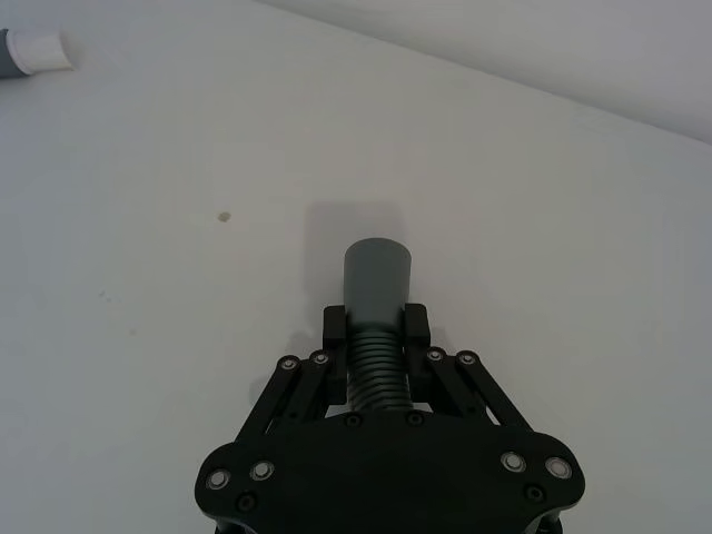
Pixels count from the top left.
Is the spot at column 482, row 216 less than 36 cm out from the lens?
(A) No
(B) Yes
B
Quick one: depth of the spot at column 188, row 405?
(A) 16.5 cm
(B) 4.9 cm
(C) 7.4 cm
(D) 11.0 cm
A
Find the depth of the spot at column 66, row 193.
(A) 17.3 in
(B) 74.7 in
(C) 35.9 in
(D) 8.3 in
D
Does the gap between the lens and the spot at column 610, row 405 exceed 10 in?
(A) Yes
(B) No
B
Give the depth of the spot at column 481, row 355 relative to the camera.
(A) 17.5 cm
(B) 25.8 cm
A
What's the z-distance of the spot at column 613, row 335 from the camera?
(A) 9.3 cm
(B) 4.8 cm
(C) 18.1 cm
C
